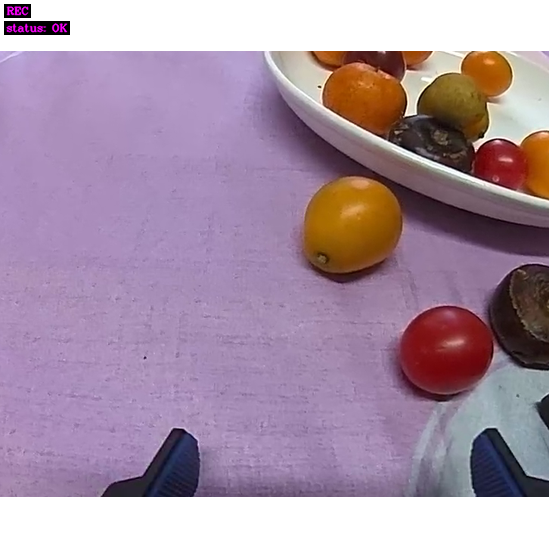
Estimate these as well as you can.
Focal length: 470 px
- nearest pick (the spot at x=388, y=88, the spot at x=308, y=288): the spot at x=308, y=288
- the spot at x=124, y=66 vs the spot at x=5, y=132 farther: the spot at x=124, y=66
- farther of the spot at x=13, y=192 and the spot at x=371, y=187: the spot at x=13, y=192
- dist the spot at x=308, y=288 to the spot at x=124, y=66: 22.1 centimeters
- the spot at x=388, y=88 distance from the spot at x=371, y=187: 8.2 centimeters
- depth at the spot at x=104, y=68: 28.4 centimeters
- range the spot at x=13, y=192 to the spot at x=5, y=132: 6.3 centimeters
